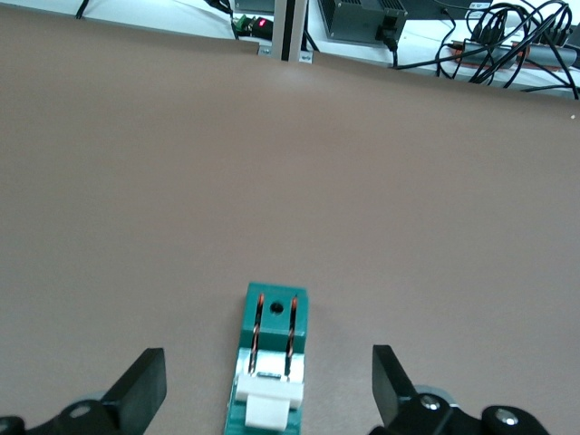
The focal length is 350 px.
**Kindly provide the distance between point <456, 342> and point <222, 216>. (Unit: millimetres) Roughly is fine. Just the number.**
220

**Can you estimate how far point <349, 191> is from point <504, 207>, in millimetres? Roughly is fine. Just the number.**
168

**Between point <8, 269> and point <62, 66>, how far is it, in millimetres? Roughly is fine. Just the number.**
286

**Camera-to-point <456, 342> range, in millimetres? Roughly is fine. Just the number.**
272

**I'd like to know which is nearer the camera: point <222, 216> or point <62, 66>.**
point <222, 216>

